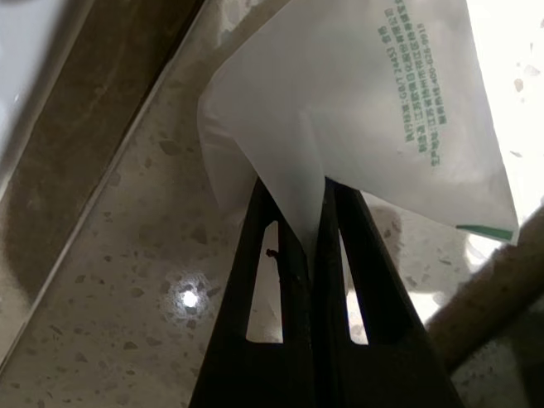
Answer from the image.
How far is the spot at (x=429, y=256) from me, looking through this camera? (in millimetres) Roughly is fine. Digits only.
143

What's the camera's distance to the spot at (x=493, y=48)? (in millimetres) Roughly is fine. Digits only.
121

Please give distance of the spot at (x=429, y=256) from the spot at (x=123, y=212). (in millimetres) Roughly is fine. Digits only.
80

Report the depth value at the spot at (x=538, y=265). (in millimetres) Roughly is fine. Digits only.
143

distance from camera to the spot at (x=458, y=314)? (in millimetres) Roughly is fine. Digits only.
150

I need the actual distance from the spot at (x=493, y=48) to the spot at (x=538, y=265), not the on-screen one. (in millimetres) Roughly is fine. Digits only.
60

How far does the spot at (x=123, y=212) lie from the point of view of this shot? (in millimetres) Roughly is fine. Digits only.
137

Is the spot at (x=146, y=212) less than 290 millimeters out from the lens?
yes

